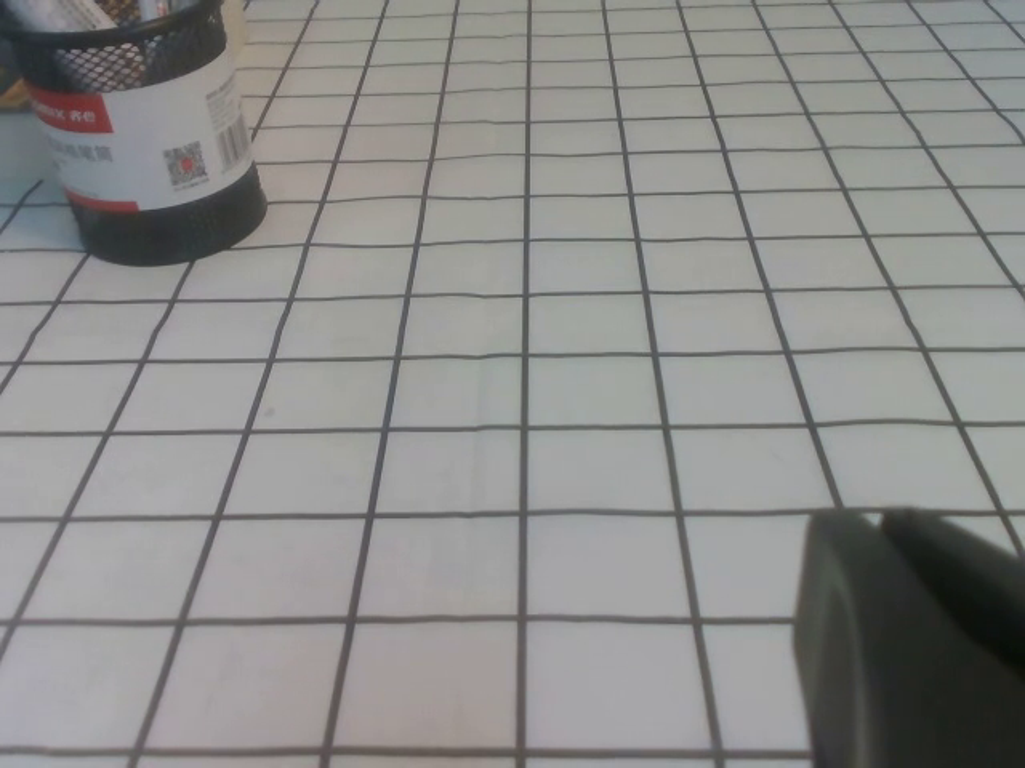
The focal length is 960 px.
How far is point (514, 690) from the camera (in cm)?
25.1
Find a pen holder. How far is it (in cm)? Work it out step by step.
Pixel: (152, 152)
Opposite edges: (46, 141), (240, 98)
Size in the image = √((240 - 46)² + (141 - 98)²) = 199 px
Real size ≈ 7.7 cm
Depth = focal length × real size / size in the image = 960 × 7.7 / 199 = 37.1 cm
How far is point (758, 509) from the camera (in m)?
0.295
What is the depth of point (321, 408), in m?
0.340
